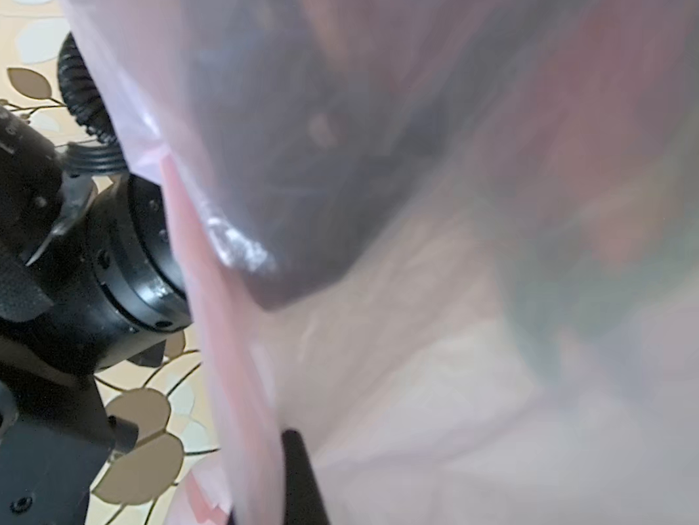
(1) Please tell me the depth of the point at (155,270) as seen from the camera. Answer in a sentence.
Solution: It's about 12.9 cm away.
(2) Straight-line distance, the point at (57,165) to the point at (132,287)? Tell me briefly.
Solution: 4.9 cm
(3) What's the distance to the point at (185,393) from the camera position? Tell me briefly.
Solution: Roughly 74.3 cm.
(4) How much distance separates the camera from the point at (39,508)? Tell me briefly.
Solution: 14.7 cm or so.
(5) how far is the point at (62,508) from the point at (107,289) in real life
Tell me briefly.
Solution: Somewhere around 7.8 cm.
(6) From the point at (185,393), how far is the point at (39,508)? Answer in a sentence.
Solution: It comes to 63.4 cm.
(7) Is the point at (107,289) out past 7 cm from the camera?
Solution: yep
